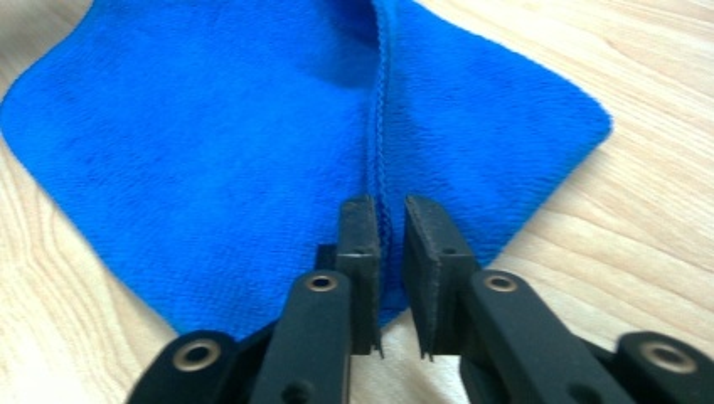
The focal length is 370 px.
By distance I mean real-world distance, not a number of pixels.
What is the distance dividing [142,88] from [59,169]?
0.05 meters

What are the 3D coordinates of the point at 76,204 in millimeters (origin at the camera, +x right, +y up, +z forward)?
(-109, -1, 142)

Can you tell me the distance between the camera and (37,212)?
14.9 centimetres

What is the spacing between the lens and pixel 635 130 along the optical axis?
150 millimetres

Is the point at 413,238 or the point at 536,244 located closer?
the point at 413,238

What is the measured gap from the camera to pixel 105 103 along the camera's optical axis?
0.18 metres

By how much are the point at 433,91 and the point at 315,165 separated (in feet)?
0.20

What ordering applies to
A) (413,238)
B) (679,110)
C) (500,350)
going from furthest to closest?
(679,110)
(413,238)
(500,350)

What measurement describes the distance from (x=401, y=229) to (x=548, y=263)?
0.05 metres

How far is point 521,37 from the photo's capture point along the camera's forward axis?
0.617 feet

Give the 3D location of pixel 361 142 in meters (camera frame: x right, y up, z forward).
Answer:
(0.002, 0.023, 0.140)

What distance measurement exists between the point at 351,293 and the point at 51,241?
14.0 cm

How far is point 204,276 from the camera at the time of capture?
0.358 ft

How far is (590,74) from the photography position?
16.9 cm

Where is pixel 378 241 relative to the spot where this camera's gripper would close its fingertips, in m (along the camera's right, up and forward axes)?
(-0.004, -0.002, -0.034)

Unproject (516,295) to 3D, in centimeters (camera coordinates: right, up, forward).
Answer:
(2.8, -1.7, 6.4)

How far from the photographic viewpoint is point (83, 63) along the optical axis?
192 millimetres

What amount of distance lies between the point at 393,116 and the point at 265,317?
0.09 metres

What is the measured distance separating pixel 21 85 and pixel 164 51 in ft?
0.24

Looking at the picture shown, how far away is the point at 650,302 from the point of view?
113mm

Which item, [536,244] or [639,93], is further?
[639,93]

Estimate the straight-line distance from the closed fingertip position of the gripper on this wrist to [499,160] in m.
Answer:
0.05

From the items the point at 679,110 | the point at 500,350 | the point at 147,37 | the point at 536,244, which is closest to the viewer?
the point at 500,350

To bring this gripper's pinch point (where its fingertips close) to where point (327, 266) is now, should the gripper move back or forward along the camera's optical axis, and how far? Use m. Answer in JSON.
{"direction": "back", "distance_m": 0.029}

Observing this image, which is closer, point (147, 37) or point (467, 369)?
point (467, 369)

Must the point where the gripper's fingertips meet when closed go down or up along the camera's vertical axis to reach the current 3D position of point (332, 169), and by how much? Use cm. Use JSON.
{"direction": "up", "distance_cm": 1.8}

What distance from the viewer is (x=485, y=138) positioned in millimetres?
134
